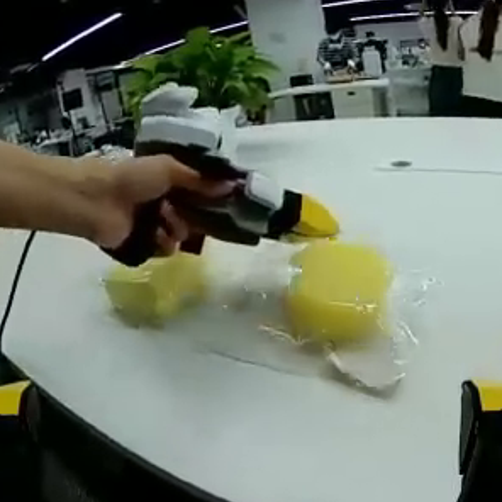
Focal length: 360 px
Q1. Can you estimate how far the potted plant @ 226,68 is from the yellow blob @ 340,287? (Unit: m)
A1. Roughly 0.648 m.

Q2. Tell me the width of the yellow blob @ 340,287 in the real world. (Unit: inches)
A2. I'd estimate 2.8 in.

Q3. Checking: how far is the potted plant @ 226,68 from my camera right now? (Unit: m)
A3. Its depth is about 0.741 m.

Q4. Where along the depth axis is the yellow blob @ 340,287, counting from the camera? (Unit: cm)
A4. Estimated at 24.6 cm.

